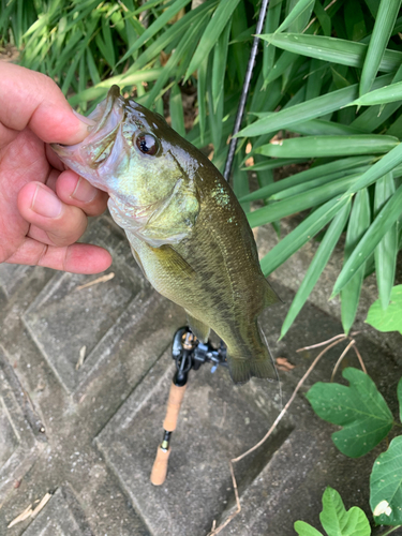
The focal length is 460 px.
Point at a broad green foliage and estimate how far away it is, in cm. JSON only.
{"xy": [353, 412], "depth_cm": 50.0}
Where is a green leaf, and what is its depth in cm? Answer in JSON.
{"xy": [308, 109], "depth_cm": 44.3}
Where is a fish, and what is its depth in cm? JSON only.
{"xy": [180, 225], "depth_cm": 37.0}
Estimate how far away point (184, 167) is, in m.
0.36
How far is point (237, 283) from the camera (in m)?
0.40
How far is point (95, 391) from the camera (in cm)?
66.8
